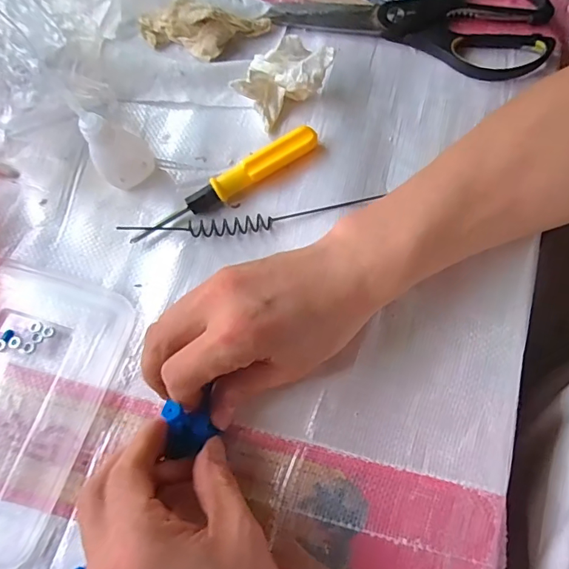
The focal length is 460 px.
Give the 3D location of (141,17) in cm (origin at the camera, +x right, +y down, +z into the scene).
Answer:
(-11.2, -21.1, 37.1)

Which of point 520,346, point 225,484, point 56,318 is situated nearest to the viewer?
point 225,484

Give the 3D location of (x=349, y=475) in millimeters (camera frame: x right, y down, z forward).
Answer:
(39, 112, 271)

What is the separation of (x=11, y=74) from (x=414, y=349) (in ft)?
1.04

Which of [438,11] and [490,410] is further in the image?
[438,11]

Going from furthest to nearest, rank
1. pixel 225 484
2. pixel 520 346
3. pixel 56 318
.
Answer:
pixel 56 318 → pixel 520 346 → pixel 225 484

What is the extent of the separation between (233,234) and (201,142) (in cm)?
8.0

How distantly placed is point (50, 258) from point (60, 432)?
0.12 meters

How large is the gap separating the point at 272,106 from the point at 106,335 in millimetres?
197

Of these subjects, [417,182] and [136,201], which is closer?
[417,182]

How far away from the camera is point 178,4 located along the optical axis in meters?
0.34

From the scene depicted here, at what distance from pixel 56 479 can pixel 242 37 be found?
0.34 m

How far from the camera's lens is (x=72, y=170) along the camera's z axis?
353mm

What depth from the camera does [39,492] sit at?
0.963ft

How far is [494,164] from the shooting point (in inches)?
9.92

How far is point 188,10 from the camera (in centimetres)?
34.5

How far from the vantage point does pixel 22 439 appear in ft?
0.99

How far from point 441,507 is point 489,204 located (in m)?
0.18

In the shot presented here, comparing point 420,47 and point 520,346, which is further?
point 420,47

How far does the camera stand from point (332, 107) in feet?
1.12

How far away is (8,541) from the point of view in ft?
0.94

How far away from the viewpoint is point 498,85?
1.080ft

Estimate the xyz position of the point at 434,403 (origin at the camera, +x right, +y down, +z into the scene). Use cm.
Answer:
(9.2, 7.3, 27.6)
